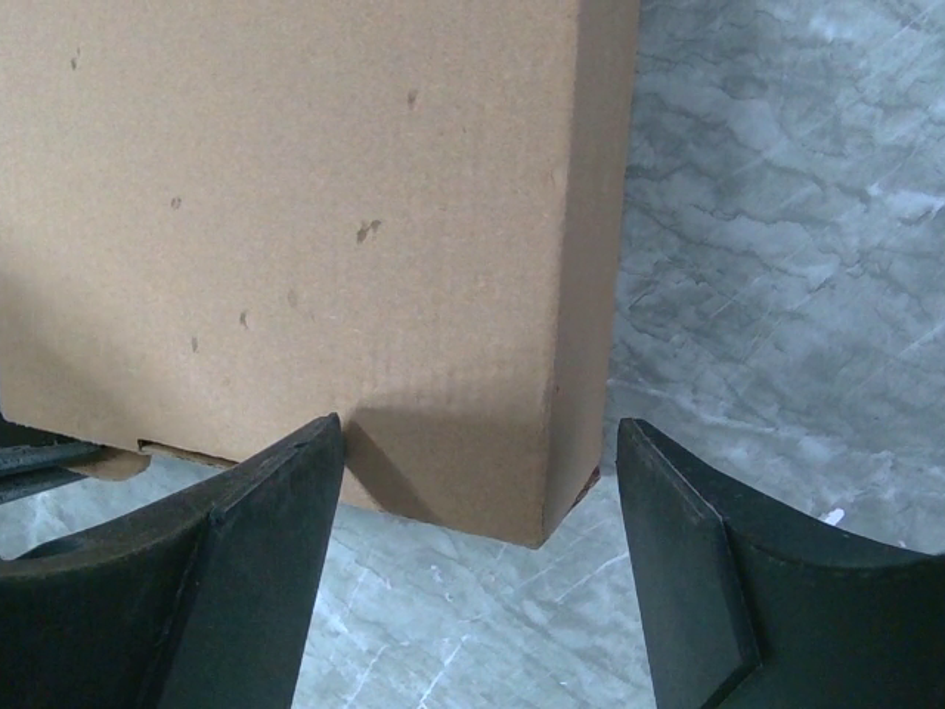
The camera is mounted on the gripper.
To reach the cardboard at <300, 191>, the hand has to go left.
